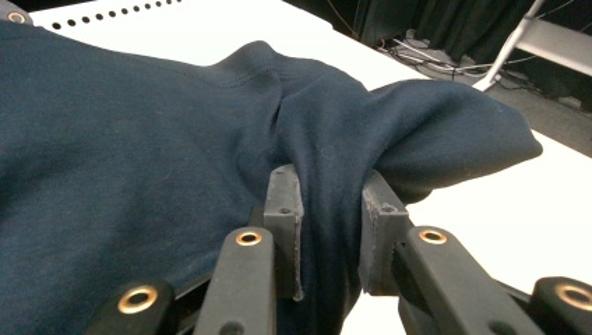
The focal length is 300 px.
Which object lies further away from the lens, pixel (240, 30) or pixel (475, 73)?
Pixel (475, 73) is further.
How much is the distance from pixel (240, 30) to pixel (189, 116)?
I get 17.9 inches.
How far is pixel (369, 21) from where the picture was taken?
The camera is 63.2 inches from pixel (369, 21).
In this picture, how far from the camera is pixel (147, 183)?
3.7 inches or so.
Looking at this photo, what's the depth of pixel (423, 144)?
It's 4.2 inches away.
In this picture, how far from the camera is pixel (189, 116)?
4.9 inches, roughly.
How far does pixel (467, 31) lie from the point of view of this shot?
Pixel (467, 31) sits about 71.8 inches away.
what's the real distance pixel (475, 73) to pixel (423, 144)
About 84.3 inches.
